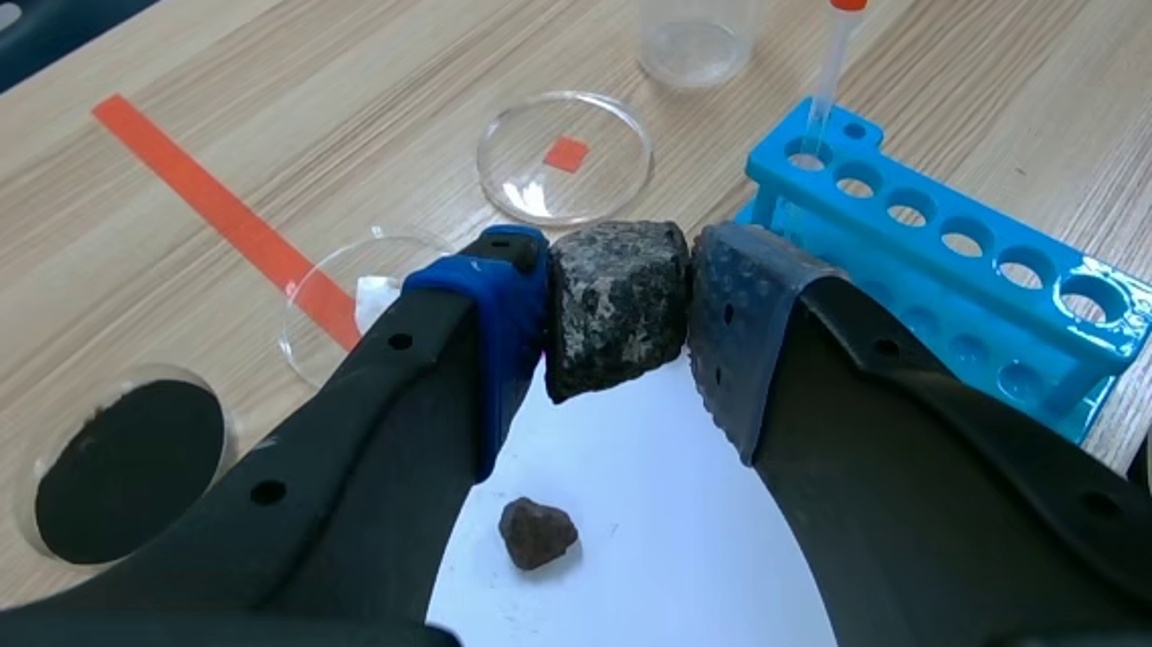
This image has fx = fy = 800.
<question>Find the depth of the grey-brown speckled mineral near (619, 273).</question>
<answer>~0.135 m</answer>
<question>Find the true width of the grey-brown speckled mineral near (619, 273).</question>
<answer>~0.025 m</answer>
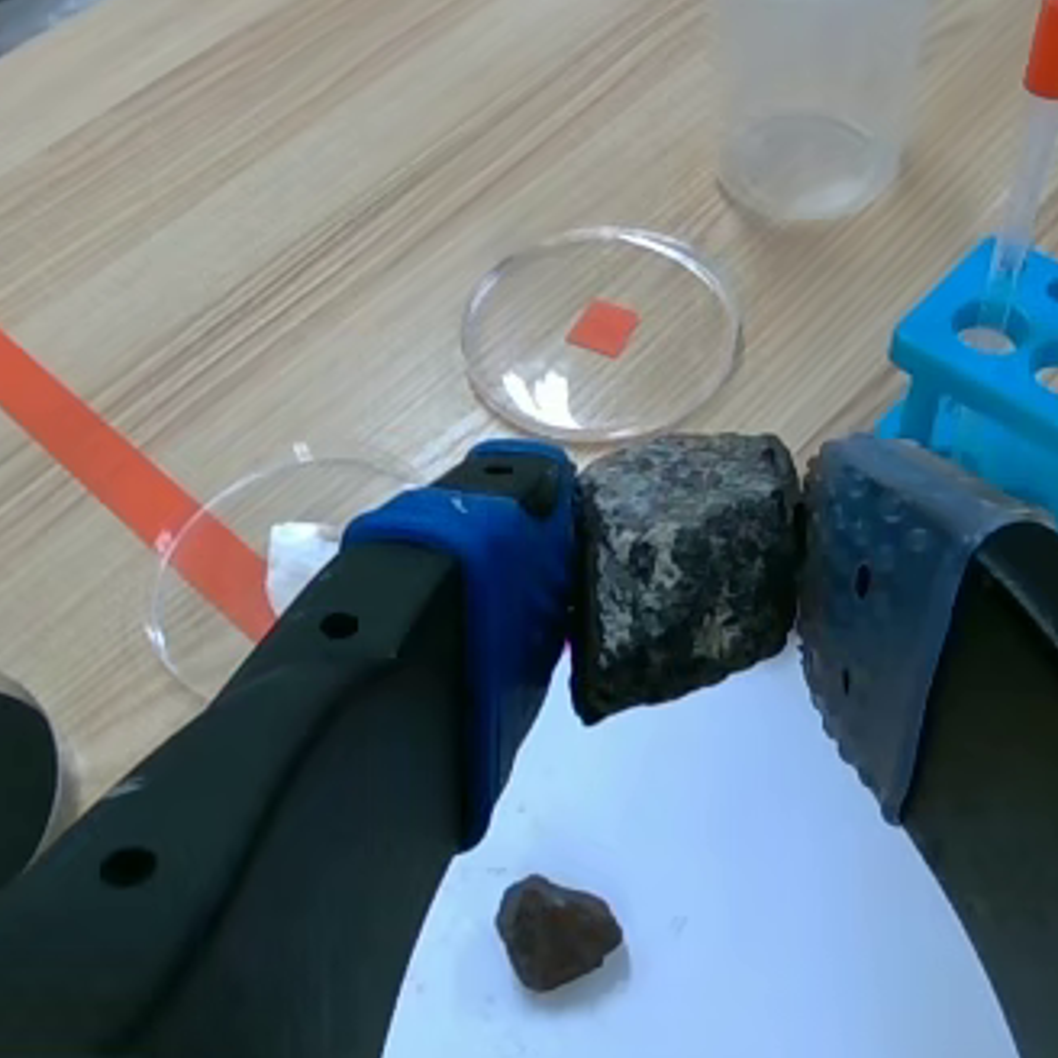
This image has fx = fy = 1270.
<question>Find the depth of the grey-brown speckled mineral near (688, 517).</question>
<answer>~0.135 m</answer>
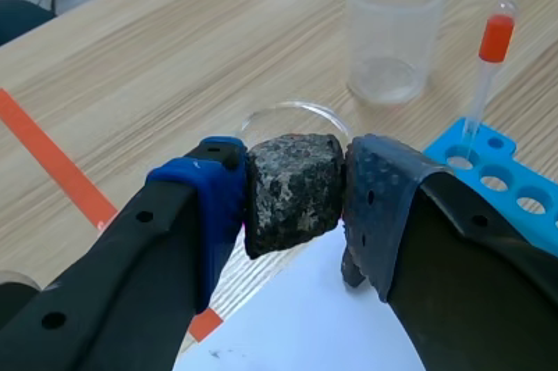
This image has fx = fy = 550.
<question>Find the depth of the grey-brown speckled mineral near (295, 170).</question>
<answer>~0.136 m</answer>
